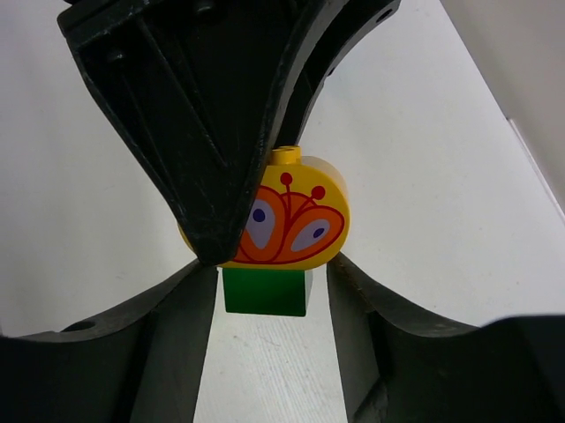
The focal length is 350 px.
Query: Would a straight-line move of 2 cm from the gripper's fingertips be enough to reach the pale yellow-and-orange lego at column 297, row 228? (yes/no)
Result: No.
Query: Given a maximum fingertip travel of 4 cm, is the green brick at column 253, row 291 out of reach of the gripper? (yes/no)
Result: No.
